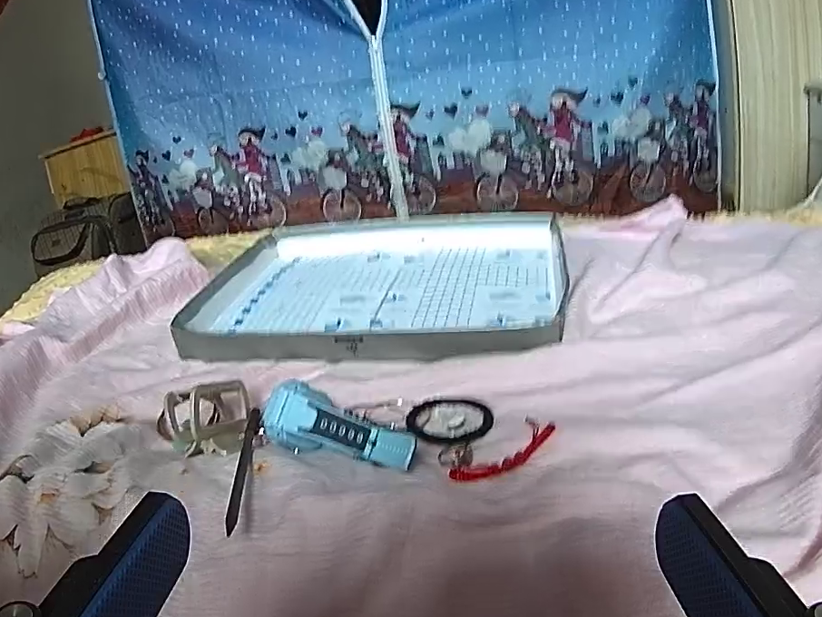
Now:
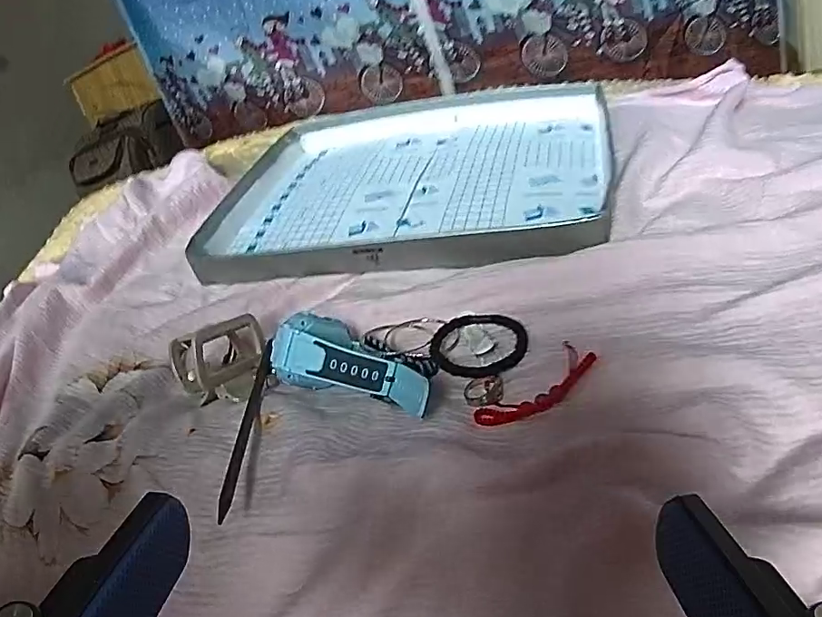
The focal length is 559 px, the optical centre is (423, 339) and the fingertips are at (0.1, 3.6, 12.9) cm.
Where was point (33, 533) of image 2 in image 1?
[13, 547]
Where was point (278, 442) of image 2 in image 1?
[272, 483]
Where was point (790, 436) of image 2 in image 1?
[723, 486]
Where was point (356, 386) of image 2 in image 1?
[342, 445]
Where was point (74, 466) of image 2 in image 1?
[62, 491]
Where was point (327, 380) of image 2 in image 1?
[316, 438]
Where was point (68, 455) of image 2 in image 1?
[55, 481]
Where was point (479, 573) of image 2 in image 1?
[464, 590]
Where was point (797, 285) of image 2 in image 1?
[725, 374]
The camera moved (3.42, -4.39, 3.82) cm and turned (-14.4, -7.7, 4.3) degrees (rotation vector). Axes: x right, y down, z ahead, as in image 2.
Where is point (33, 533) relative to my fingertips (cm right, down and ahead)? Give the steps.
Match in image 1: (13, 547)
Lens distortion: too large to triangulate
Depth by eye ≈ 24.5 cm
Right of the camera ≈ -22.1 cm
Down from the camera ≈ 11.0 cm
Offset = (right, down, depth) − fingertips = (-22.1, 11.0, 24.5) − (0.1, 3.6, 12.9) = (-22.2, 7.4, 11.6) cm
Would closing now pinch that exact spot? no
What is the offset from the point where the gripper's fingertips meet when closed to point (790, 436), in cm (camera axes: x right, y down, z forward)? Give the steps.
Match in image 1: (723, 486)
Lens distortion: noticeable, but triangulation still works here
Without the rotation = (723, 486) rotated by (14.4, 7.7, -4.3) degrees = (823, 322)
Shift in y = 322 − 436 = -114 px
Pixels from centre = 322 − 339 = -17 px
Depth = (focal length × move down − pixels from centre × move ahead) / shift = (559 × (-4.39) − (-17) × 3.82) / (-114) = (-2454.01 − (-64.94)) / (-114) = -2389.07 / (-114) = 21.0 cm
Right of the camera ≈ 16.6 cm
Down from the camera ≈ 4.4 cm
Offset = (right, down, depth) − fingertips = (16.6, 4.4, 21.0) − (0.1, 3.6, 12.9) = (16.5, 0.8, 8.1) cm
Would closing now pinch that exact spot? no
